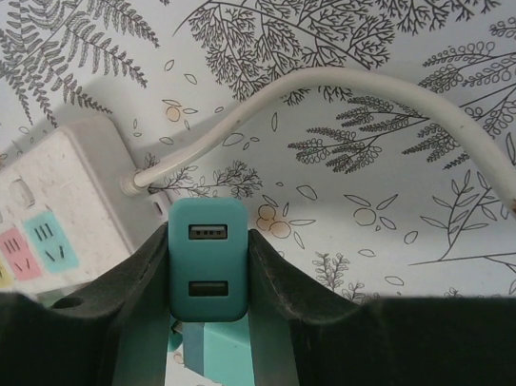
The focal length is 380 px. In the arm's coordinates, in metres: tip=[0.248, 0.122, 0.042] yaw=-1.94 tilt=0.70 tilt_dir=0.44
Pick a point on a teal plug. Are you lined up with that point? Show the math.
Teal plug: at (208, 289)
Spot straight below the gripper: (244, 207)
Offset right in the image ≈ 0.017 m (measured parallel to the ground, though from here the point appears left of the landing spot)
Offset up in the image ≈ 0.000 m
Image right, in the arm's axes = (cos(yaw), sin(yaw)) = (cos(-1.94), sin(-1.94)) = (-0.361, -0.933)
Image up, in the arm's axes = (-sin(yaw), cos(yaw)) = (0.933, -0.361)
Move = offset right × image right + offset up × image up = 0.017 × (-0.361, -0.933) + 0.000 × (0.933, -0.361) = (-0.006, -0.016) m
Goal = tip + move = (0.248, 0.122) + (-0.006, -0.016) = (0.242, 0.106) m
Distance to move = √((-0.006)² + (-0.016)²) = 0.017 m
Lined up (within 0.02 m)? 0.017 < 0.02, so yes
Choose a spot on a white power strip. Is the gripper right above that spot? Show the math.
White power strip: at (3, 227)
Spot straight below the gripper: (244, 207)
Offset right in the image ≈ -0.147 m
Offset up in the image ≈ -0.038 m
Image right, in the arm's axes = (cos(yaw), sin(yaw)) = (cos(-1.94), sin(-1.94)) = (-0.361, -0.933)
Image up, in the arm's axes = (-sin(yaw), cos(yaw)) = (0.933, -0.361)
Move = offset right × image right + offset up × image up = -0.147 × (-0.361, -0.933) + (-0.038) × (0.933, -0.361) = (0.018, 0.151) m
Goal = tip + move = (0.248, 0.122) + (0.018, 0.151) = (0.266, 0.273) m
Distance to move = √(0.018² + 0.151²) = 0.152 m
Lined up (within 0.02 m)? 0.152 ≥ 0.02, so no
